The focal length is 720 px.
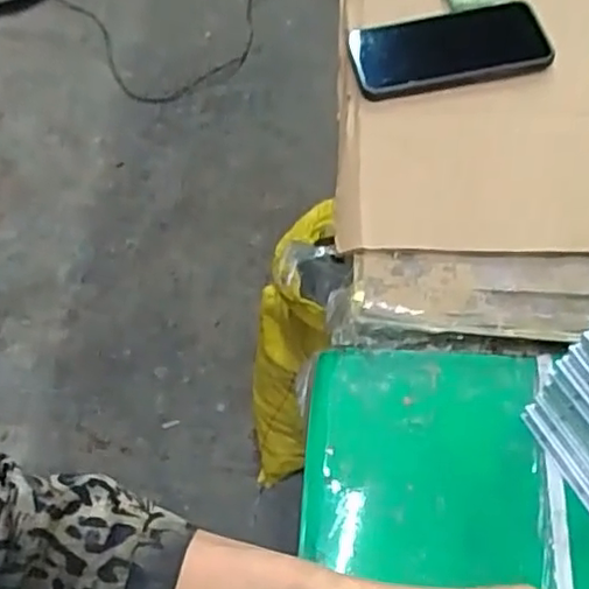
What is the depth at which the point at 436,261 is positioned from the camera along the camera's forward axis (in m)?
0.538

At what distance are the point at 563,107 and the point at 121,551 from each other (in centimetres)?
50.4

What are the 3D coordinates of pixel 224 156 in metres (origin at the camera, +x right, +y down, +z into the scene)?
(-0.150, -0.290, 1.585)

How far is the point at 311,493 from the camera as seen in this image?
1.475 ft

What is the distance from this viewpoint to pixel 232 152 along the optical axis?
159.5cm

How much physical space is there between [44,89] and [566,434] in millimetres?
1600

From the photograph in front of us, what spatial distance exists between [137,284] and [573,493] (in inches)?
42.34

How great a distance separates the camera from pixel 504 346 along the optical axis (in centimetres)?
49.3

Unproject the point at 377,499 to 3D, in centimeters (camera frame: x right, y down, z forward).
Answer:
(5.2, 12.8, 43.4)

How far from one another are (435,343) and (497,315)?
0.163 feet

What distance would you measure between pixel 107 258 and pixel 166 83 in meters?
0.526

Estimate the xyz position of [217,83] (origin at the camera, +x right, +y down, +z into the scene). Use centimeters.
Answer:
(-17.4, -47.1, 168.6)

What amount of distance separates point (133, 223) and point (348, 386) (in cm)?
106.6

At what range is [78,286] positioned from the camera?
1.364 metres

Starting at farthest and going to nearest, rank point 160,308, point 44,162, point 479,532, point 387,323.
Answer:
point 44,162, point 160,308, point 387,323, point 479,532

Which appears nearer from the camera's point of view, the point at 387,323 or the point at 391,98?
the point at 387,323

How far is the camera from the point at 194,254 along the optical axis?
4.703 feet

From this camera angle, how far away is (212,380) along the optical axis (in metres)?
1.255

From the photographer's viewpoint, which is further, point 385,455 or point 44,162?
point 44,162

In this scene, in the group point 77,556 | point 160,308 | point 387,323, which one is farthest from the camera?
point 160,308

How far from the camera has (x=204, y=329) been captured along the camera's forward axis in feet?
4.316

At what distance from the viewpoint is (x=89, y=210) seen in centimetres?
148.2

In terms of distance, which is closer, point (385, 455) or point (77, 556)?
point (77, 556)
